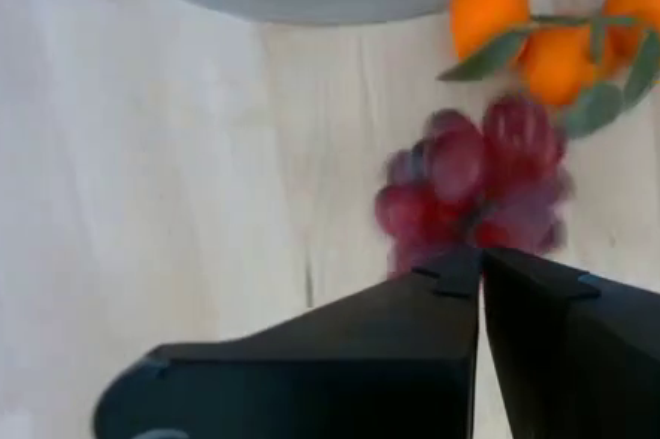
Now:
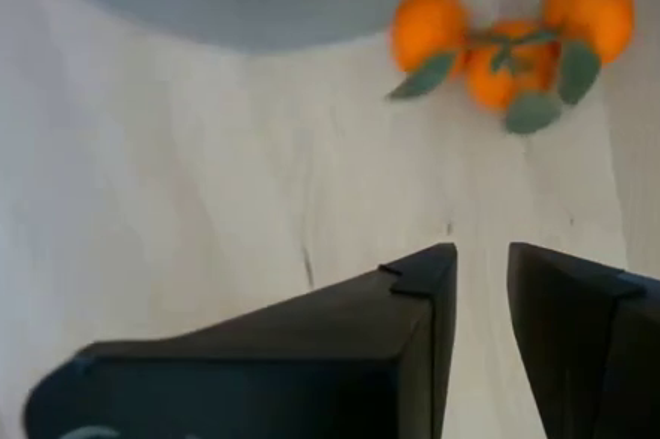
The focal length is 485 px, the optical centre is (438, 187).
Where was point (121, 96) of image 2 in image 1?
[94, 58]
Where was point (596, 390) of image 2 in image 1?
on the gripper
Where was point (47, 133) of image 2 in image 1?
out of view
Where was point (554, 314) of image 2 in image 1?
on the gripper
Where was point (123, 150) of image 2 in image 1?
[84, 125]
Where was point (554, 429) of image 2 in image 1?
on the gripper
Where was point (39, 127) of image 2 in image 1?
out of view
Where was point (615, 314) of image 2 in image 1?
on the gripper
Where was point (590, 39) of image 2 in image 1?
out of view
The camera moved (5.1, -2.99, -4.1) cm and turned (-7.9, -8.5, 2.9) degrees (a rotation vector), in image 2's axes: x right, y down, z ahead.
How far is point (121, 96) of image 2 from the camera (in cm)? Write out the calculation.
Same point in image 1: (94, 58)
Lens distortion: small
With the camera's turn undone = (94, 58) rotated by (7.9, 8.5, -2.9) degrees = (174, 14)
Disparity in y = 14 − 96 = -82 px
Pixels from centre = 14 − 187 = -173 px
Depth = (focal length × move down − pixels from centre × move ahead) / disparity = (485 × (-2.99) − (-173) × (-4.1)) / (-82) = (-1450.15 − 709.3) / (-82) = -2159.45 / (-82) = 26.3 cm
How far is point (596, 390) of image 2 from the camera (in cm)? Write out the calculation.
Same point in image 1: it moves with the camera, so can't triangulate
Estimated depth ≈ 6.1 cm
